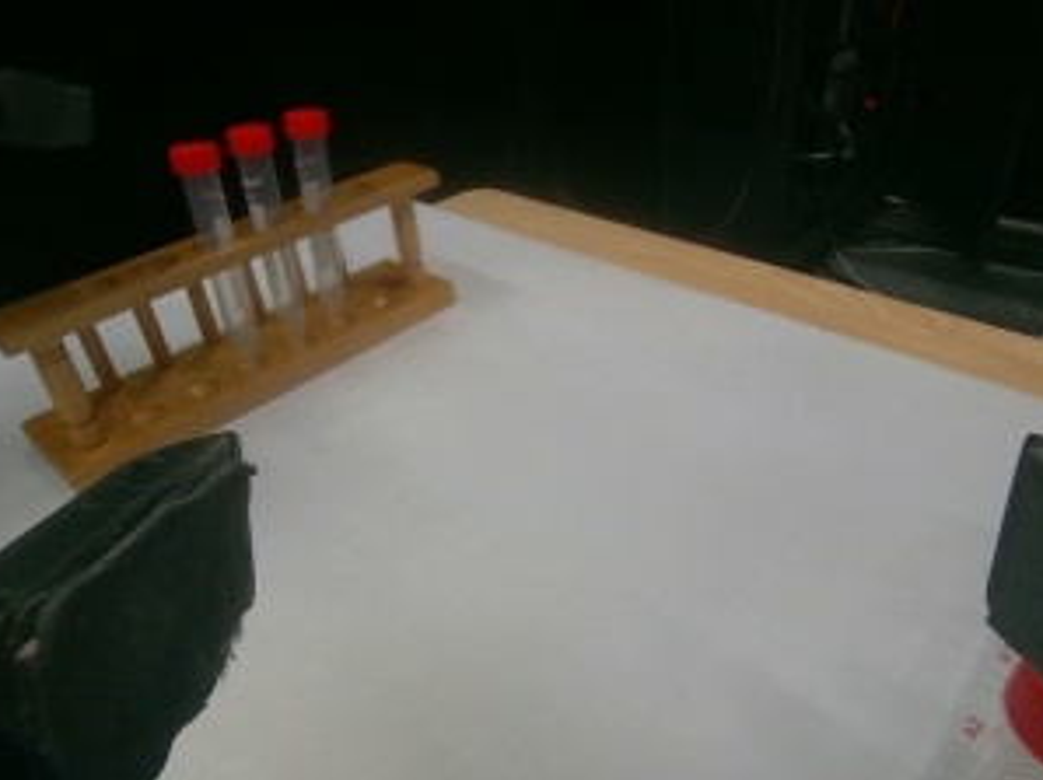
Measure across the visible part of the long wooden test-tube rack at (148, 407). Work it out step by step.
Physical size ≈ 21.5 cm
Edges: (50, 394), (417, 247)
Size in the image = √((417 − 50)² + (394 − 247)²) = 395 px
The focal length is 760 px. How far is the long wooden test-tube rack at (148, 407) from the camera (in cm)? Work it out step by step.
Depth = focal length × physical size / size in the image = 760 × 21.5 / 395 = 41.4 cm
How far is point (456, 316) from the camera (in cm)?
47.5
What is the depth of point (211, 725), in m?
0.252
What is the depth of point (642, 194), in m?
1.658
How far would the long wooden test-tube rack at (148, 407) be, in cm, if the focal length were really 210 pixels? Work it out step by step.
Depth = focal length × physical size / size in the image = 210 × 21.5 / 395 = 11.4 cm
